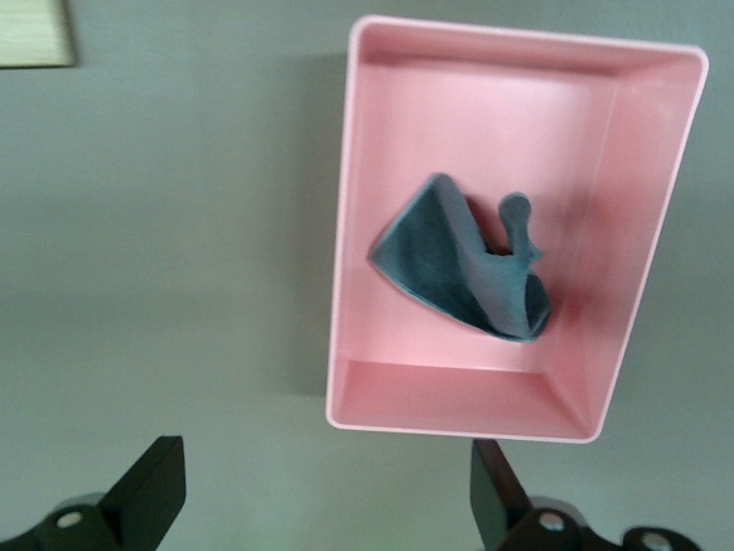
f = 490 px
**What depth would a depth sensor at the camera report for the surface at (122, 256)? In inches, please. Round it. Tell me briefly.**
I'd estimate 19 in.

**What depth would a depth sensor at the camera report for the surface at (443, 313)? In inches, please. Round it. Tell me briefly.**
I'd estimate 20 in.

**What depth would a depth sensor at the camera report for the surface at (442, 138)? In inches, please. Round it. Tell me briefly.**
I'd estimate 17 in.

